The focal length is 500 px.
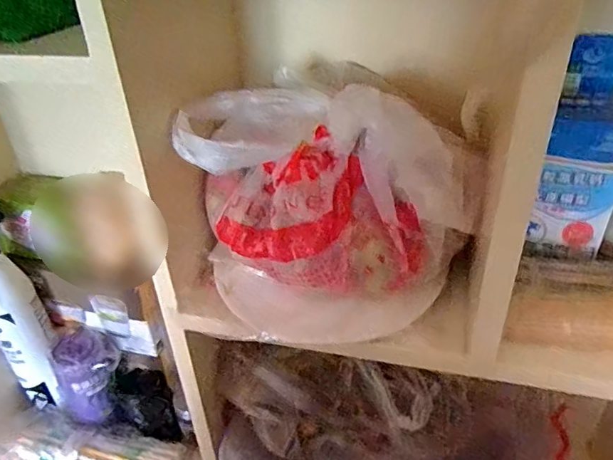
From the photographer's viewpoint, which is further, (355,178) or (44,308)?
(44,308)

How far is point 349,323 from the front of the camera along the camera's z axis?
0.370m

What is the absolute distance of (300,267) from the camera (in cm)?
36.1

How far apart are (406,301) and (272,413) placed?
178 millimetres

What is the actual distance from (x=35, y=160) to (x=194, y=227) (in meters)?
0.406

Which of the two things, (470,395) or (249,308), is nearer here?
(249,308)

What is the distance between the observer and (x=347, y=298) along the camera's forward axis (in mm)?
368

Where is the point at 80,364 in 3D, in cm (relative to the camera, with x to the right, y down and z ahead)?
(-26.6, 15.8, 59.2)

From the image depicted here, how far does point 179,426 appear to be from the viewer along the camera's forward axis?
632 mm

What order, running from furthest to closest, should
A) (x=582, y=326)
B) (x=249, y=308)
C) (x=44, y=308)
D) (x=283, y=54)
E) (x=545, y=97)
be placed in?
(x=44, y=308)
(x=283, y=54)
(x=249, y=308)
(x=582, y=326)
(x=545, y=97)

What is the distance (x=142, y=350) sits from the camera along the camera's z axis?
0.634m

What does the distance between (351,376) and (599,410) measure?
36.5cm

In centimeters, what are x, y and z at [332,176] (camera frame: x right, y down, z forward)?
(1.9, -4.0, 37.1)

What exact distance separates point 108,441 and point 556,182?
1.879 feet

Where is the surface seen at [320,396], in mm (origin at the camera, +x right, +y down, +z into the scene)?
(13, 147, 445)

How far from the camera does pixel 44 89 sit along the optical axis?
626 millimetres

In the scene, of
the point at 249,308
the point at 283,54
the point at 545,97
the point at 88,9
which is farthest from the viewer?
the point at 283,54

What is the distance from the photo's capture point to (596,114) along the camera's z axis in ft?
1.201

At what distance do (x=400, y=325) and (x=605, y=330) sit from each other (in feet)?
0.452

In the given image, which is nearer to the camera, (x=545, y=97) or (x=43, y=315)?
(x=545, y=97)

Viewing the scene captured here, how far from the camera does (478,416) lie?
490mm

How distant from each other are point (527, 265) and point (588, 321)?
0.180ft

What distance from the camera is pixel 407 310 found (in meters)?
0.371
